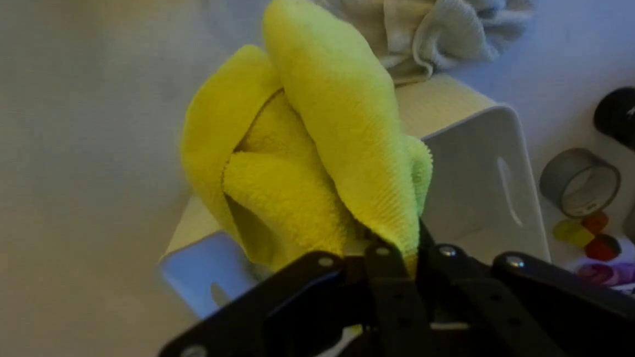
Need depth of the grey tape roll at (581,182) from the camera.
Close to 0.565 meters.
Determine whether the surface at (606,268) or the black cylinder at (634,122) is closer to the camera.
Going with the black cylinder at (634,122).
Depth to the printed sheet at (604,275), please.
Roughly 0.679 meters from the viewpoint.
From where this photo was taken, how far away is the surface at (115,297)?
It's about 0.648 meters away.
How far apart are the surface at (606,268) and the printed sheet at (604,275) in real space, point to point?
About 0.010 meters apart.
